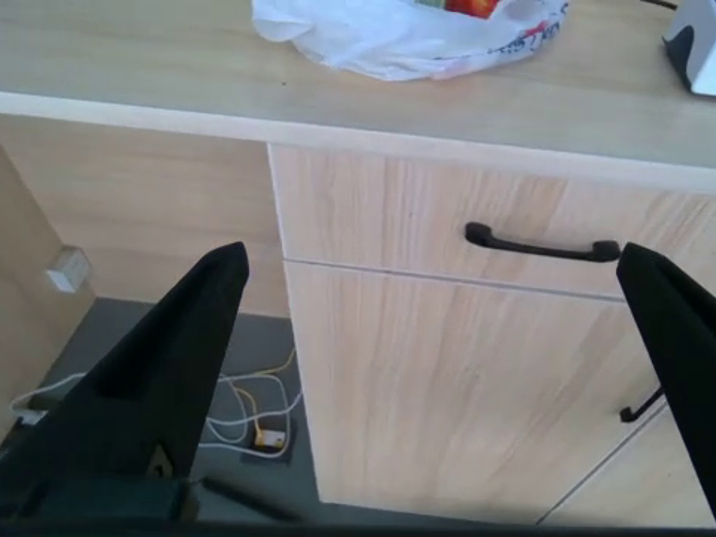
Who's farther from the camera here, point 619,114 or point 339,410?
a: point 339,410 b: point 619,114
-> a
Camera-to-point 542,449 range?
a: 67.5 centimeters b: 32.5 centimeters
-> a
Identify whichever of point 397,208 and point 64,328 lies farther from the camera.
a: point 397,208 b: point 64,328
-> b
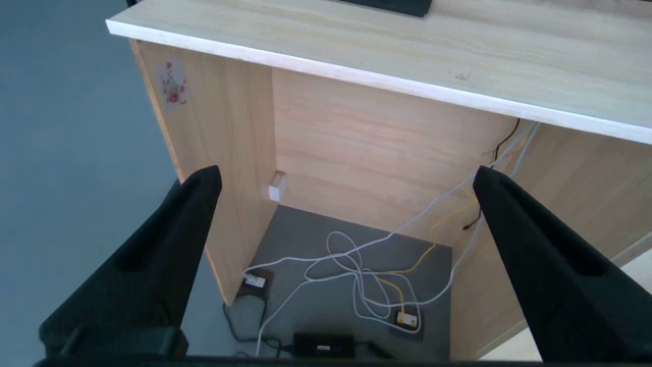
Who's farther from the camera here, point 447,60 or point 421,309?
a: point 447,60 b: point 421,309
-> b
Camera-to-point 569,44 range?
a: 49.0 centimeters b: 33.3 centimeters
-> a
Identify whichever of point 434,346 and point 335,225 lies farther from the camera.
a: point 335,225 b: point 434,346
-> a
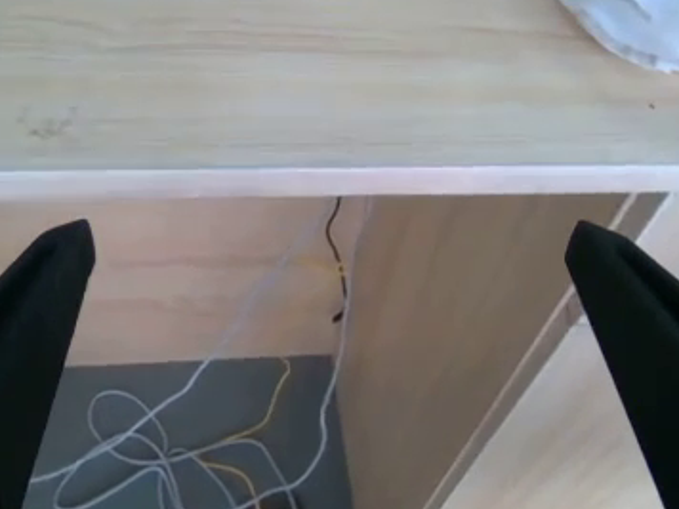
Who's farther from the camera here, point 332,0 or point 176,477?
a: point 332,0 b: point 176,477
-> b
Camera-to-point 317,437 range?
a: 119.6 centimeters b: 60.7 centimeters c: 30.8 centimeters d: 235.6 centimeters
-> a
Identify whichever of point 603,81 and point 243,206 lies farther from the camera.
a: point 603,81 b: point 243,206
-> b
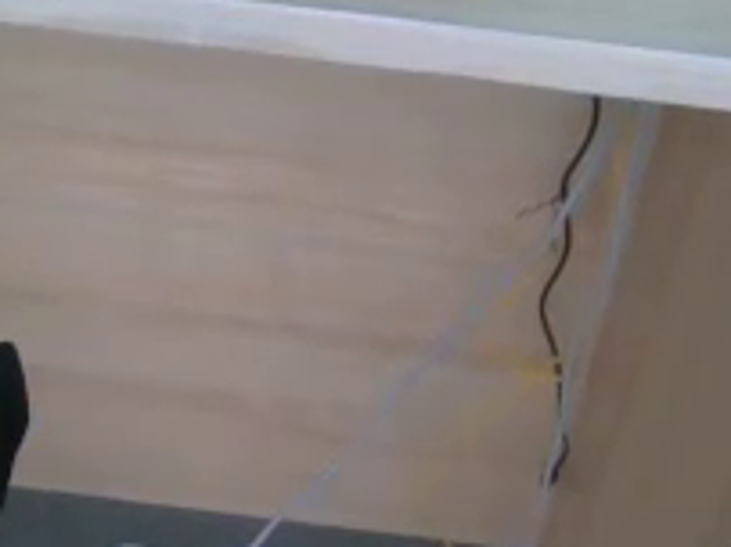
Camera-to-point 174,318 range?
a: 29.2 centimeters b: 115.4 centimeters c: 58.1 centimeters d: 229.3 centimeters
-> b
